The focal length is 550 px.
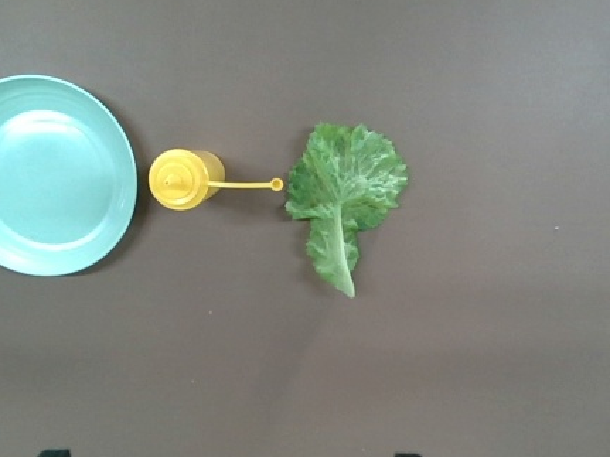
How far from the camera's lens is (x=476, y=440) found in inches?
24.61

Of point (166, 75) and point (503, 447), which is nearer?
point (166, 75)

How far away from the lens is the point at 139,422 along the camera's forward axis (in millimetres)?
601

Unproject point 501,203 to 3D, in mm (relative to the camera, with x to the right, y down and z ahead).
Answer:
(205, -26, 589)

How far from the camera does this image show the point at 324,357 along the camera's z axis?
60.2 cm

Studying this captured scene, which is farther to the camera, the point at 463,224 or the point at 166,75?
the point at 463,224

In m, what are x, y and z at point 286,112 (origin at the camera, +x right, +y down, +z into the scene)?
(-0.019, -0.117, 0.565)

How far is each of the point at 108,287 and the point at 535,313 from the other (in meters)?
0.47

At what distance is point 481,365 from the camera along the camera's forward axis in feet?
2.01

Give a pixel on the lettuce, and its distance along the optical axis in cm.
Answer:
[344,194], 55.7 cm

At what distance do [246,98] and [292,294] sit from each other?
210 millimetres

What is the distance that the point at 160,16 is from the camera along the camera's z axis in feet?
1.79

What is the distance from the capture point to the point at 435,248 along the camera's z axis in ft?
1.94

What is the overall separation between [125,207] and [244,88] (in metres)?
0.17

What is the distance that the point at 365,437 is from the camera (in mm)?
617

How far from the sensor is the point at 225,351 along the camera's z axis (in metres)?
0.59

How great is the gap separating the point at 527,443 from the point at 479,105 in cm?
38.6

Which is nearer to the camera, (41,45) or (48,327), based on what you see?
(41,45)
